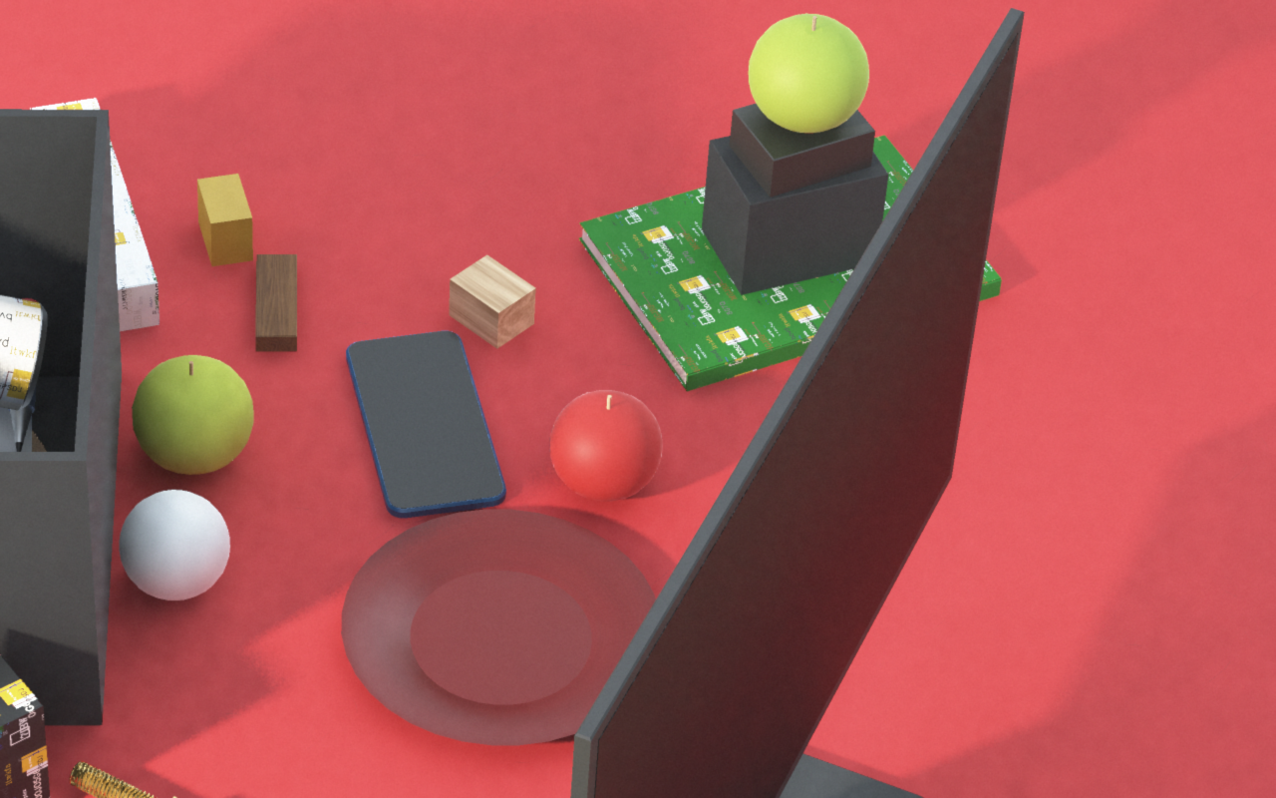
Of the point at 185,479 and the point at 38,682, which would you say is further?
the point at 185,479

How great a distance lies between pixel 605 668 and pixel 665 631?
1.813 ft

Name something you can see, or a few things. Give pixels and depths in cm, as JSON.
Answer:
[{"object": "box", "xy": [797, 152], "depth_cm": 251.8}]

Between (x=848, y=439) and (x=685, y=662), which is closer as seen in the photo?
(x=685, y=662)

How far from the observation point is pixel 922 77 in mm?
2782

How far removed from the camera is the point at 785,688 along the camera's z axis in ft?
6.89

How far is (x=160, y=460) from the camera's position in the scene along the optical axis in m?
2.43

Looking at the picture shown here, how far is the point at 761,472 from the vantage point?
1.88 meters

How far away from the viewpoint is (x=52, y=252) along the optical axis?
2437mm

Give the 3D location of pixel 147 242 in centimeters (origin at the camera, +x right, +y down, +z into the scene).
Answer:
(-32.7, -10.4, 261.1)

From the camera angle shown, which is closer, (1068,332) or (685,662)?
(685,662)

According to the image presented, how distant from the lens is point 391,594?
7.807ft

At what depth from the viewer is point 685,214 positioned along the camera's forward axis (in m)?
2.64

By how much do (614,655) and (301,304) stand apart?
0.37 meters

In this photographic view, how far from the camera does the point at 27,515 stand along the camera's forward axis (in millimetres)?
2180

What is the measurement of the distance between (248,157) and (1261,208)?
697mm

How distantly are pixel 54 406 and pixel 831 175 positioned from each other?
52.2 cm

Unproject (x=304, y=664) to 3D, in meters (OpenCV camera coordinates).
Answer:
(-0.200, 0.159, 2.349)
